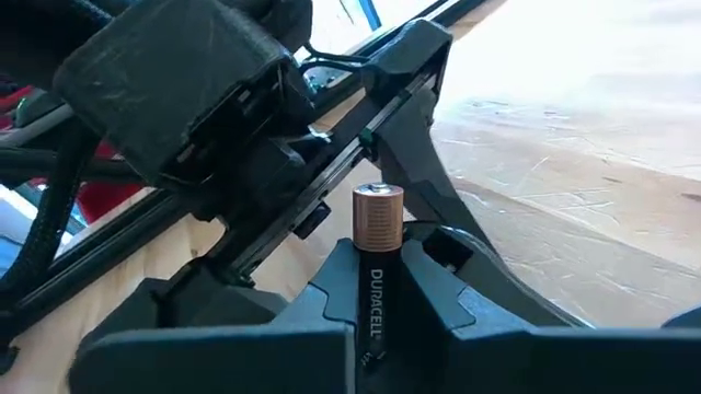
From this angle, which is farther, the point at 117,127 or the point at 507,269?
the point at 507,269

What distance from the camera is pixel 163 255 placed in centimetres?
31.7

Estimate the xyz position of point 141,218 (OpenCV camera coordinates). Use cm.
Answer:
(-21.3, 2.1, 36.0)

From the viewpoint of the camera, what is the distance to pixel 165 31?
0.273 feet

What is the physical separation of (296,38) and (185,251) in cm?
24.7

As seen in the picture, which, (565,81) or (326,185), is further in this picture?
(565,81)

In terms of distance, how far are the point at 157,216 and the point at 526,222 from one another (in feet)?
1.099

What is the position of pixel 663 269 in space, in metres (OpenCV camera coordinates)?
(0.112, 0.026, 0.126)

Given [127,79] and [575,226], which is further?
[575,226]

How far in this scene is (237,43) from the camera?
0.279ft

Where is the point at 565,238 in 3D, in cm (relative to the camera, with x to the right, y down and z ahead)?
(9.3, 1.7, 15.2)

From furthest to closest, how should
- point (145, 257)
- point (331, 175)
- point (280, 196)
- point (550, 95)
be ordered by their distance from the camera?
point (145, 257)
point (550, 95)
point (331, 175)
point (280, 196)

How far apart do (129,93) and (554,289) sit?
15.5cm

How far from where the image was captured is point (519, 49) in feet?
0.991

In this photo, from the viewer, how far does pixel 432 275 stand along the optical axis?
0.080 metres

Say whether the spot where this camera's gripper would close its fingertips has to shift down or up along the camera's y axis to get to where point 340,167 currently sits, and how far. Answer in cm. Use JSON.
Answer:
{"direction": "up", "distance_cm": 3.1}

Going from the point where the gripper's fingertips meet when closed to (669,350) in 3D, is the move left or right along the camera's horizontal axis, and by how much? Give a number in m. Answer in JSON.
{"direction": "right", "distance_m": 0.022}

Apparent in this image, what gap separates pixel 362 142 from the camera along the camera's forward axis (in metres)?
0.146

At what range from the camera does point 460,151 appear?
23.2cm

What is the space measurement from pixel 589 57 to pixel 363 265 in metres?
0.251

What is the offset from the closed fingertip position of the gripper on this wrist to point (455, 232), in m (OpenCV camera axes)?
(0.025, -0.007, 0.011)

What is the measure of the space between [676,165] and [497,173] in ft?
0.249

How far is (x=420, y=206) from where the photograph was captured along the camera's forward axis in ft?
0.466

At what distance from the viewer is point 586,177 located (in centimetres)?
17.1

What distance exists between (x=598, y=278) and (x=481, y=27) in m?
0.328

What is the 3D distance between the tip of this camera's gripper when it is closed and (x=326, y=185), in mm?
50

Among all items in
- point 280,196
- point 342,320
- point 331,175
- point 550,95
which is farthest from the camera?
point 550,95
